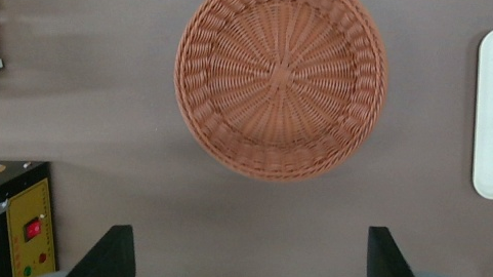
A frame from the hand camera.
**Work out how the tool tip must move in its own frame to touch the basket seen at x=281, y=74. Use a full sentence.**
Your fingertips get to the basket seen at x=281, y=74 if you move the hand 0.4 inches right, 1.0 inches up and 17.1 inches forward.

